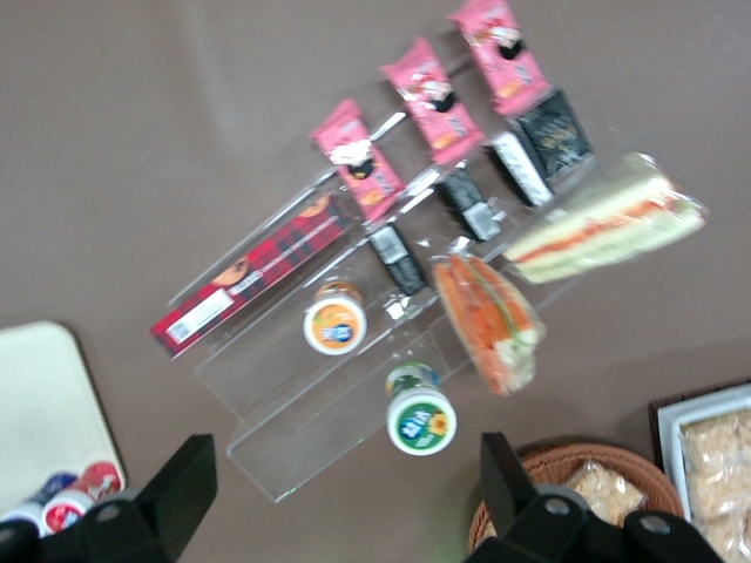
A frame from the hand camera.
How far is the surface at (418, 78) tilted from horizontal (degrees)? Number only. 3
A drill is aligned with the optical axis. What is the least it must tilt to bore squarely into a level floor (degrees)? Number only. 11
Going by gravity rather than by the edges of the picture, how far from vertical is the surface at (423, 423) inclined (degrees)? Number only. 89
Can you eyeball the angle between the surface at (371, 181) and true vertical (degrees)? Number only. 84
